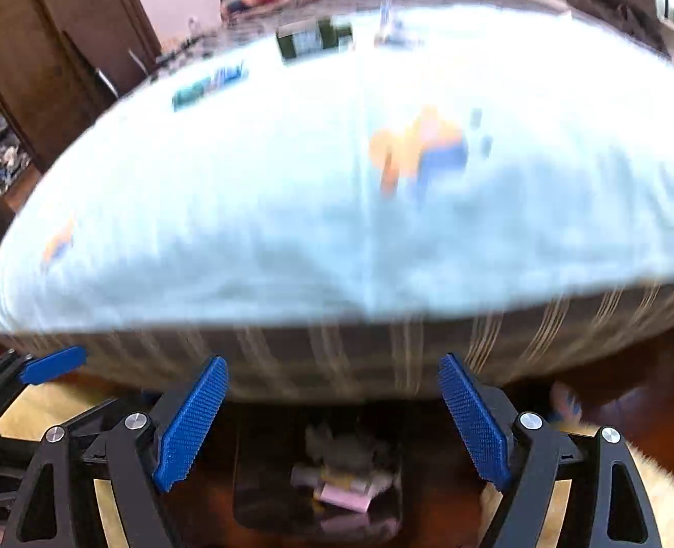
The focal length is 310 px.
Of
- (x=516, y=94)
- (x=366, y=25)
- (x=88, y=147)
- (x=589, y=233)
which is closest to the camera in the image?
(x=589, y=233)

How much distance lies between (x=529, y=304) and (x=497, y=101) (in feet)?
0.368

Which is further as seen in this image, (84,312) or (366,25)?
(366,25)

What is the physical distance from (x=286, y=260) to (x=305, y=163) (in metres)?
0.049

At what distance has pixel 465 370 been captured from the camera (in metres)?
0.099

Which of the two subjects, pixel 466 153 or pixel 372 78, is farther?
pixel 372 78

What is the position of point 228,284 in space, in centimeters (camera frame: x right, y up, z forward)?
(-5.4, -0.5, 15.1)

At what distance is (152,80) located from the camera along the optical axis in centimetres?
64.9

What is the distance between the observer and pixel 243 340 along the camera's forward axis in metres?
0.163

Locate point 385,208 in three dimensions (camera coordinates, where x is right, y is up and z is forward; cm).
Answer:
(2.1, 2.8, 13.4)

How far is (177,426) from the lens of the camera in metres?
0.069

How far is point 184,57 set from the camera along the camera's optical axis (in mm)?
787

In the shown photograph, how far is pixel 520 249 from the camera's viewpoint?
0.124 m

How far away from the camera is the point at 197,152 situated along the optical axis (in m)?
0.192

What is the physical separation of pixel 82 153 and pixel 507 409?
61.5 centimetres

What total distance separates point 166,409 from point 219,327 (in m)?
0.086

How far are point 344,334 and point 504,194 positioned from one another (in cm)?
10.1

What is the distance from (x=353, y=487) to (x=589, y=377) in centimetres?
44.2

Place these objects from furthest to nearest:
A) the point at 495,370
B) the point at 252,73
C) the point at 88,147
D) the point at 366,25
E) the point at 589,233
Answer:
1. the point at 88,147
2. the point at 366,25
3. the point at 252,73
4. the point at 495,370
5. the point at 589,233

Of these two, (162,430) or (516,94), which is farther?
(516,94)

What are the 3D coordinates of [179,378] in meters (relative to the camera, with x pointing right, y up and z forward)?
(-0.119, -0.080, 0.209)

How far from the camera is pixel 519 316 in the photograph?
0.442ft

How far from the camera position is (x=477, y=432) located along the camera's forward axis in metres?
0.076
